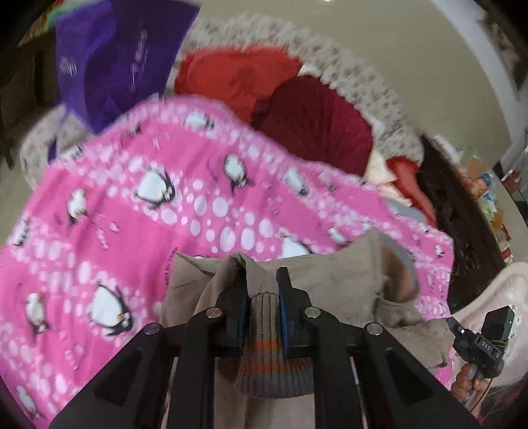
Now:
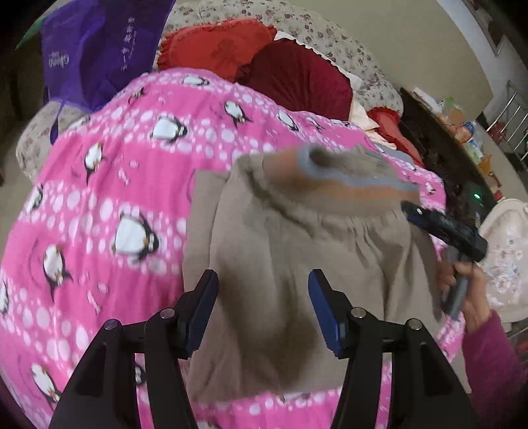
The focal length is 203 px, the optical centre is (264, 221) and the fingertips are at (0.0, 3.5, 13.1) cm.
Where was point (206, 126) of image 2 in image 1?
[197, 191]
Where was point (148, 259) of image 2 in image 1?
[122, 334]
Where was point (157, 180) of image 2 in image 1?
[136, 252]
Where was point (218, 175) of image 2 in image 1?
[197, 265]
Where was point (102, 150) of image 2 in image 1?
[86, 199]
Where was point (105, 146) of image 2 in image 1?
[89, 194]
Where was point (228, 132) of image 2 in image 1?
[222, 201]
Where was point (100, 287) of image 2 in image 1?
[77, 348]
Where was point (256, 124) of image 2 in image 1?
[258, 189]
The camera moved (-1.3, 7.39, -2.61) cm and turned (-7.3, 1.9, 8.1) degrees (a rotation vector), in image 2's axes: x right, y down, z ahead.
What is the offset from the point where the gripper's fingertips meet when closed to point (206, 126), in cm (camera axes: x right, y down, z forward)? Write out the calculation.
Same point in image 1: (197, 191)
Lens distortion: too large to triangulate
Estimated depth ≈ 23.8 cm
Right of the camera ≈ -7.6 cm
Down from the camera ≈ -12.4 cm
Offset = (right, down, depth) - fingertips = (-7.6, -12.4, 23.8) - (0.0, 3.5, 13.1) = (-7.6, -15.9, 10.7) cm
Would the fingertips close on that exact spot? no
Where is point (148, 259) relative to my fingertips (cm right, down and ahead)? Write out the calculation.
Same point in image 1: (122, 334)
Lens distortion: too large to triangulate
Estimated depth ≈ 17.4 cm
Right of the camera ≈ -11.4 cm
Down from the camera ≈ 3.8 cm
Offset = (right, down, depth) - fingertips = (-11.4, 3.8, 17.4) - (0.0, 3.5, 13.1) = (-11.4, 0.3, 4.3) cm
Would the fingertips close on that exact spot? no
